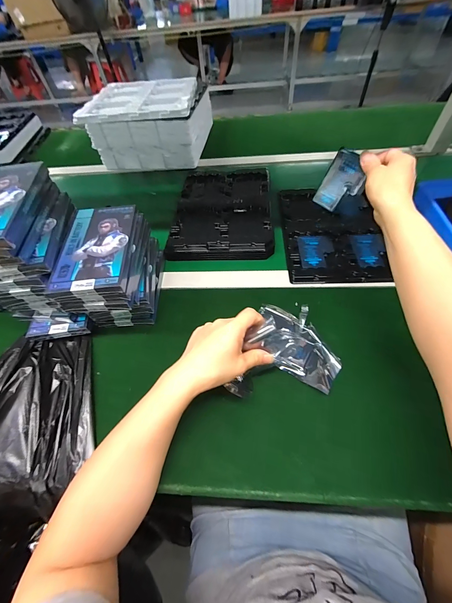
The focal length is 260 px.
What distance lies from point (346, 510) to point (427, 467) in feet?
0.942

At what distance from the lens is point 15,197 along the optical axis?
324mm

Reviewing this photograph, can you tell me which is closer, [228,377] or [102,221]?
[228,377]

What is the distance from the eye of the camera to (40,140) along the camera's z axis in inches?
36.46

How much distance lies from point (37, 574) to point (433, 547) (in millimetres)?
643

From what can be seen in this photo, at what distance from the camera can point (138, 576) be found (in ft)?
1.118

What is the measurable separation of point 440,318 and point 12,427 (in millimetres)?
533

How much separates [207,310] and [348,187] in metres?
0.309

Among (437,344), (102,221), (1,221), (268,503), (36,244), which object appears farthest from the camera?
(268,503)

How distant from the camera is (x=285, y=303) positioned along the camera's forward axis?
44.1 centimetres

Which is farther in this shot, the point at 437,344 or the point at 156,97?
the point at 156,97

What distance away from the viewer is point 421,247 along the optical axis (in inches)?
11.09

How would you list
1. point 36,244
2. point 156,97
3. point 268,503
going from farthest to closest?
point 156,97 → point 268,503 → point 36,244

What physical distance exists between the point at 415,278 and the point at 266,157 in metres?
0.627

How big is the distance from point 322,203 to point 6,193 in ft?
1.546

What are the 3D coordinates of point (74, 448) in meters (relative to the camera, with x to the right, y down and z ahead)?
(-0.194, 0.187, 0.326)

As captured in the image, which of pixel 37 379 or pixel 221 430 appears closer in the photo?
pixel 221 430

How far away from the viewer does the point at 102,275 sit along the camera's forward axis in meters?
0.326

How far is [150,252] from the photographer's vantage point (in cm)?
46.2

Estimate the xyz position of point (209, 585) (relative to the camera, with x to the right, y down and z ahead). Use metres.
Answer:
(-0.026, 0.453, 0.407)

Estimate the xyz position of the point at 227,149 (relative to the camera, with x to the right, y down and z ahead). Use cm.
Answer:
(0.7, -56.3, 94.7)

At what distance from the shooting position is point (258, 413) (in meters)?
0.338

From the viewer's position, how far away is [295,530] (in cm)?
45.2
